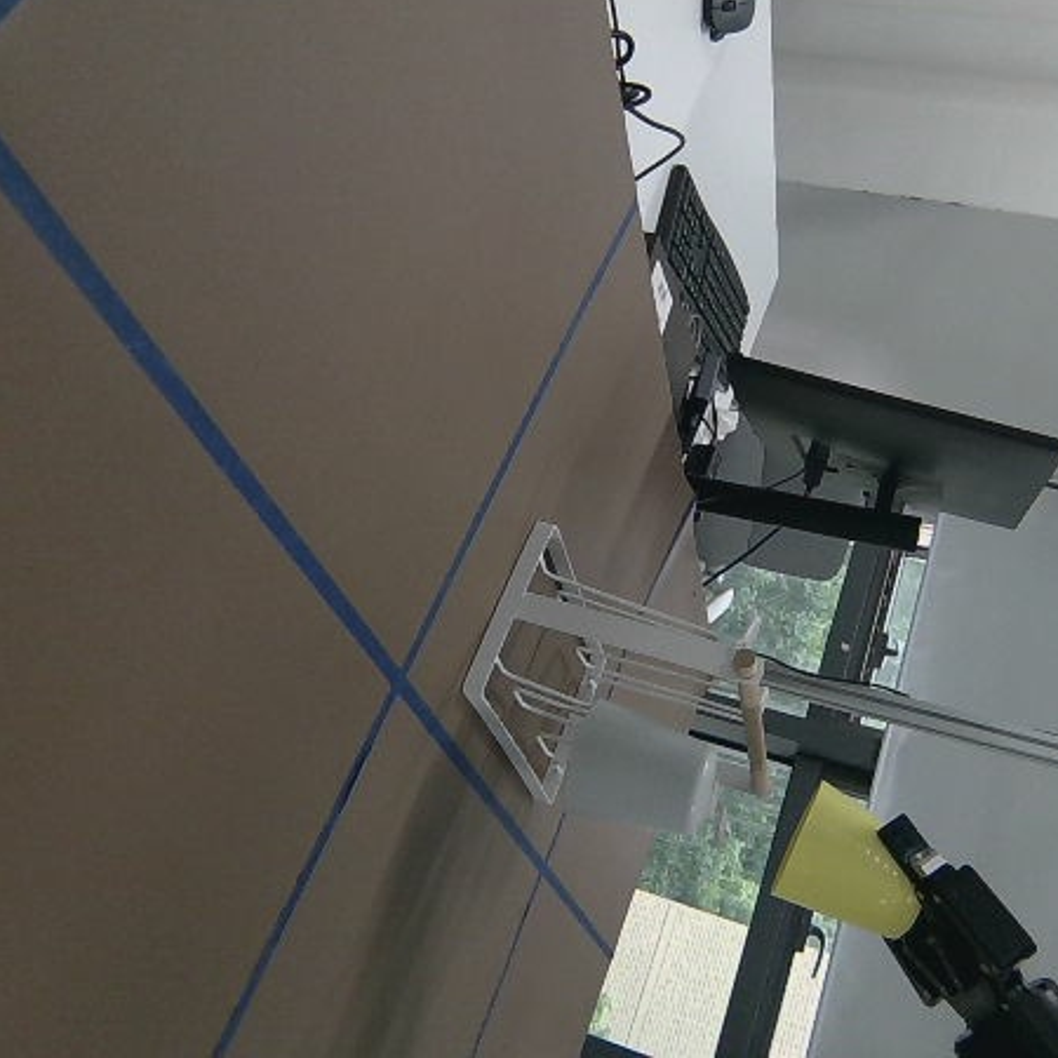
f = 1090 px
Could you tell me the width of the yellow cup? In inches, please.
Answer:
3.3 in.
